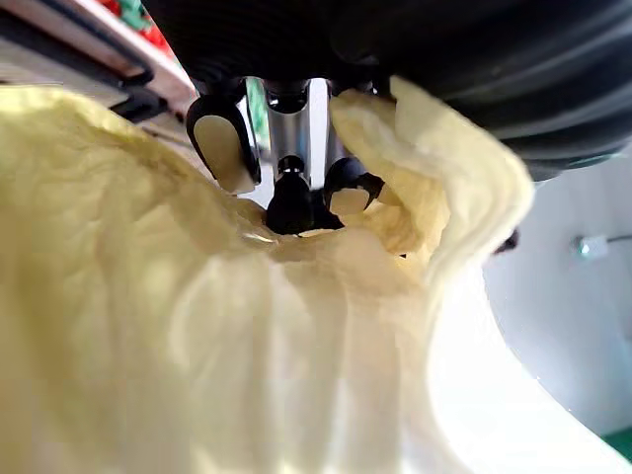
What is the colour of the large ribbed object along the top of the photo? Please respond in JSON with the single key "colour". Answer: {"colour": "black"}
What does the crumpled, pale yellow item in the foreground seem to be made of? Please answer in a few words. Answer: Thin paper or a similar sheet material
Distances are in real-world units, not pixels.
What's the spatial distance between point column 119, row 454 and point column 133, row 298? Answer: 35 millimeters
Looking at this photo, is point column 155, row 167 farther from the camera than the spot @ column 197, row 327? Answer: yep
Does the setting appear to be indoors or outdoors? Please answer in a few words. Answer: Apparently indoors
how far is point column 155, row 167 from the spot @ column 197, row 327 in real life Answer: 59 millimeters
